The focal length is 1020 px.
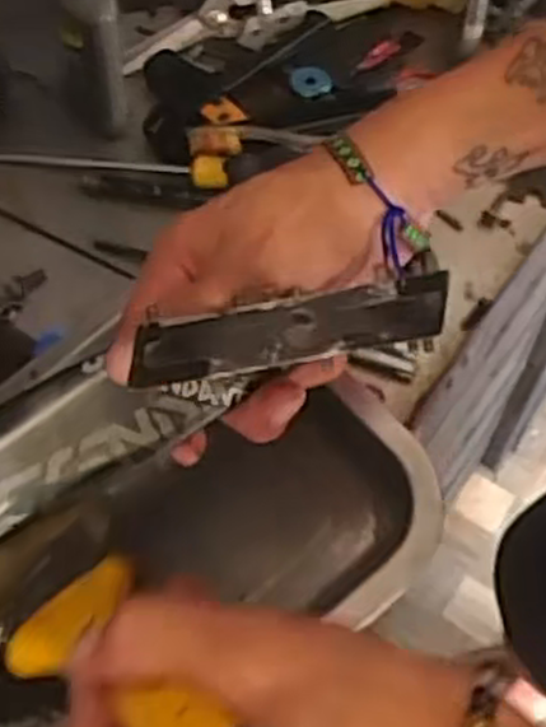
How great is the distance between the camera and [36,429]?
394 millimetres

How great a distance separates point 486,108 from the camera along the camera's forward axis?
0.377 m

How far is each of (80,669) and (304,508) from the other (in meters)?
0.172

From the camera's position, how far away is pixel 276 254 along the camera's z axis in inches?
14.69

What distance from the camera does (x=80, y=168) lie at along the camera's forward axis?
2.012ft

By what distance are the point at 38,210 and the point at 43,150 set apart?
0.041m

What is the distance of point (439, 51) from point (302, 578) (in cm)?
37.4

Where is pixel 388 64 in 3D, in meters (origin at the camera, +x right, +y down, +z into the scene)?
(0.077, -0.199, 0.660)

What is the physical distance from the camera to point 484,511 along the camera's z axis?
4.823 ft

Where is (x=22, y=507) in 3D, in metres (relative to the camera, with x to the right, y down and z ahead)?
(-0.097, 0.054, 0.397)

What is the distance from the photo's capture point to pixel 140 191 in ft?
1.981

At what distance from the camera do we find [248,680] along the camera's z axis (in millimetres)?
308

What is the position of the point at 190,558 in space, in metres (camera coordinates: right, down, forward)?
(-0.038, 0.086, 0.471)

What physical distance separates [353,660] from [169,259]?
164 mm

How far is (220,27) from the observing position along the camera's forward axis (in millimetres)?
661

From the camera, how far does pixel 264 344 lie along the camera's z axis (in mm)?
288
